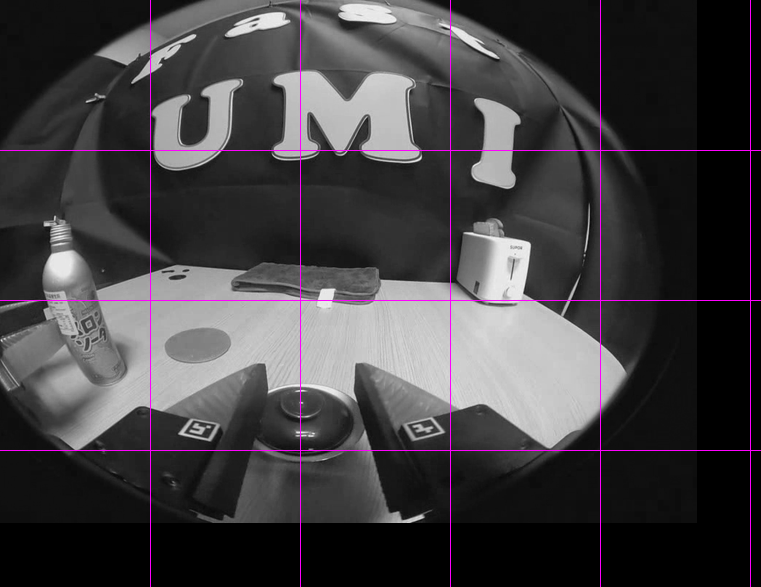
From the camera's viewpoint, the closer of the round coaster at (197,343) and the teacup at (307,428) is the teacup.
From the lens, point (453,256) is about 65.7 cm away.
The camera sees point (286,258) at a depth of 65.9 cm.
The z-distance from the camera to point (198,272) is 65.1 cm.
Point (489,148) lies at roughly 49.3 cm from the camera.
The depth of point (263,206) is 58.6 cm.
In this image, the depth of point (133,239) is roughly 57.7 cm.
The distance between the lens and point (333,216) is 60.5 cm.
